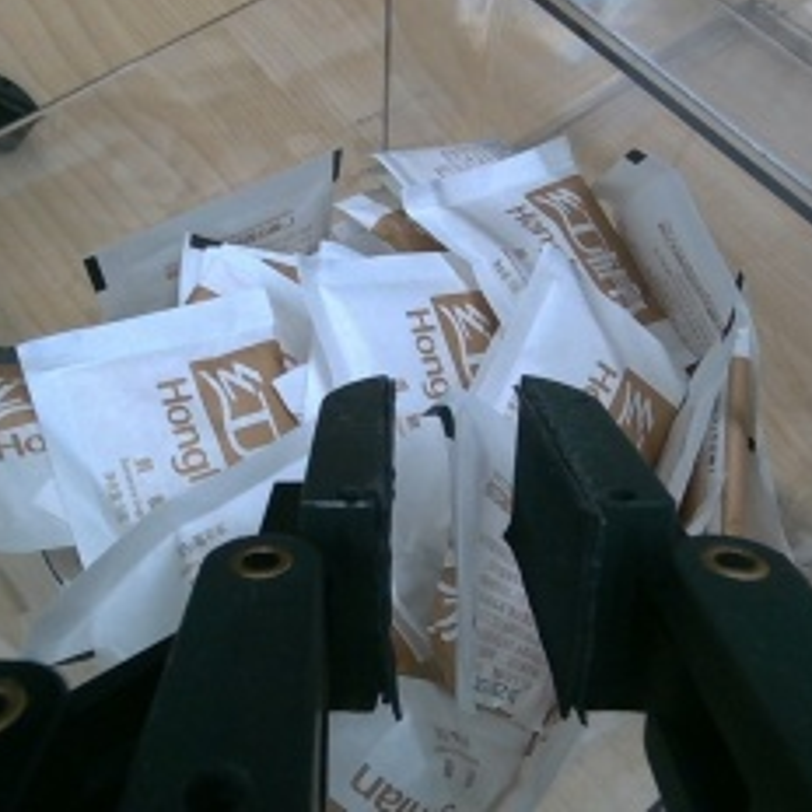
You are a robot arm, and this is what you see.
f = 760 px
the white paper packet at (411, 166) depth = 7.5 inches
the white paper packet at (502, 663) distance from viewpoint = 5.2 inches
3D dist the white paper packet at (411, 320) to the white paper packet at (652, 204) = 2.3 inches
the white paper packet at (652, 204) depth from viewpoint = 6.4 inches
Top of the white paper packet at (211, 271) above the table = 2.5 inches
